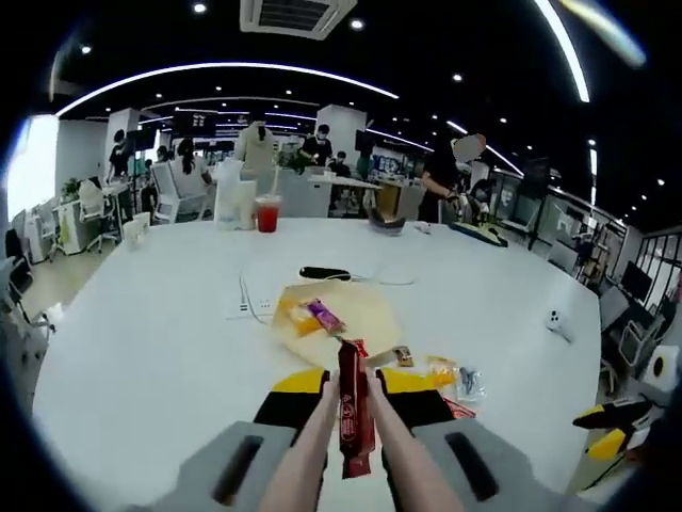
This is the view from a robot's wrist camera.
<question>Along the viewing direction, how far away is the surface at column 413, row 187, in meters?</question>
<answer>4.502 m</answer>
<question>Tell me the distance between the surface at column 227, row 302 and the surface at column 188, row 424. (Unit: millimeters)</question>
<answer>254 mm</answer>
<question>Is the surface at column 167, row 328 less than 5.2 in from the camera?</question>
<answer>no</answer>
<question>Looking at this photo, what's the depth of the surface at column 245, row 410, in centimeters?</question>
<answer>21.0 cm</answer>
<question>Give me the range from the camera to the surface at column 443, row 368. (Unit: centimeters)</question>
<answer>29.1 cm</answer>
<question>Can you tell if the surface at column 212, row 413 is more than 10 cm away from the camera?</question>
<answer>yes</answer>
